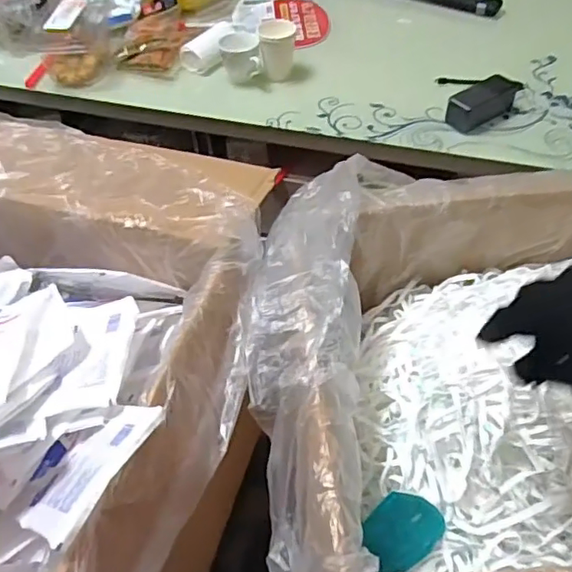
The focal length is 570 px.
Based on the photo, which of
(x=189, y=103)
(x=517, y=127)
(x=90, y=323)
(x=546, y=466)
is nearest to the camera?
(x=546, y=466)

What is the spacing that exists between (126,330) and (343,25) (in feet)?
3.007

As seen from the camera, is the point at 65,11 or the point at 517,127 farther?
the point at 65,11

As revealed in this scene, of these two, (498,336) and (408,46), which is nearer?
(498,336)

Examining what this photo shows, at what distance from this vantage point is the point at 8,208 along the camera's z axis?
71.7cm

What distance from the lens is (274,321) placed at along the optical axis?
0.592m

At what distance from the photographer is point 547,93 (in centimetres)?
102.6

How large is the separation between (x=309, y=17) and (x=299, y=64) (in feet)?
0.645

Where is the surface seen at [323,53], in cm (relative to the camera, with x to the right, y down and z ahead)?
(7.5, -46.7, 115.2)

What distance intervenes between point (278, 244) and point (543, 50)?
2.663 ft

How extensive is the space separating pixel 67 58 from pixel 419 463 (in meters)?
0.956

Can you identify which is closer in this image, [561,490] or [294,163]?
[561,490]

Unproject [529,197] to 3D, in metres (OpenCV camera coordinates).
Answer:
(0.288, -0.105, 0.679)

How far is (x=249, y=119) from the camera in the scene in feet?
3.409

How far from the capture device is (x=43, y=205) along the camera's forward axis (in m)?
0.693

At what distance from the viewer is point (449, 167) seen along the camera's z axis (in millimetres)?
971

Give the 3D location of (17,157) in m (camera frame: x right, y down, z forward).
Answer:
(-0.359, -0.171, 0.766)

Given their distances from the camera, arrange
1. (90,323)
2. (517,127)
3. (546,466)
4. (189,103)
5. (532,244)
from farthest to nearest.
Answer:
(189,103) > (517,127) > (532,244) > (90,323) > (546,466)

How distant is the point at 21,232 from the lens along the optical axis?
0.738 metres

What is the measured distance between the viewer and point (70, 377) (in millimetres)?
579

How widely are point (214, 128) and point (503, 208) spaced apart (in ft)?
2.001

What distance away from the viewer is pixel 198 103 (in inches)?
42.84

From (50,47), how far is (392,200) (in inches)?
30.68
